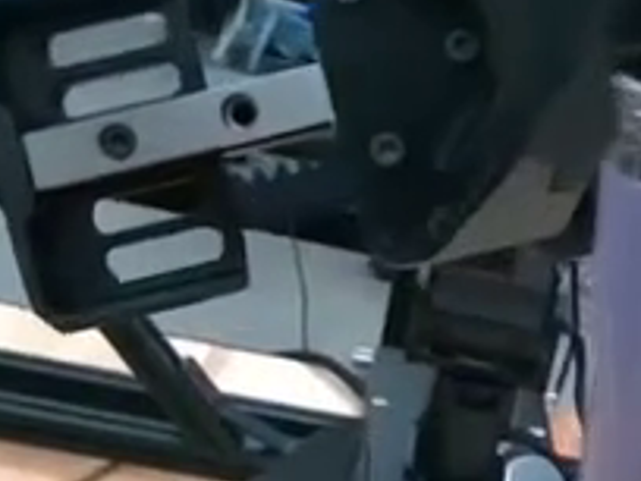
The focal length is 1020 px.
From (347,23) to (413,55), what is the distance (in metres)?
0.010

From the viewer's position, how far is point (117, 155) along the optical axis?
168 mm

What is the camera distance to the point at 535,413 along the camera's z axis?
595 millimetres

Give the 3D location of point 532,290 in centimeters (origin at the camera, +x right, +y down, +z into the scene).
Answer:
(11.4, 2.7, 53.0)

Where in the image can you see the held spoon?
(614, 463)

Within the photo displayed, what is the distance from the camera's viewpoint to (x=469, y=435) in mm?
569

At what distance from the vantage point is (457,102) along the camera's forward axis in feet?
0.484

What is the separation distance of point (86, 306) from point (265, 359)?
0.568 metres

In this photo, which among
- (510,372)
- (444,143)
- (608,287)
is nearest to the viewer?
(608,287)

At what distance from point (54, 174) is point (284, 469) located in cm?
8.9

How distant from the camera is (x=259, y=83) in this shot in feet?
0.545

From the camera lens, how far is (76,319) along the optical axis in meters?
0.167

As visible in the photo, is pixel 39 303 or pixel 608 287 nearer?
pixel 608 287

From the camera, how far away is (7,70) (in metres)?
0.172

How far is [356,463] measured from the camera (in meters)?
0.092

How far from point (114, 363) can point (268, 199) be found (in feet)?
1.749

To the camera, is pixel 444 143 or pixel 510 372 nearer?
pixel 444 143

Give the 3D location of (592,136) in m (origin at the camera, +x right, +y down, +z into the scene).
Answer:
(0.033, -0.013, 0.121)
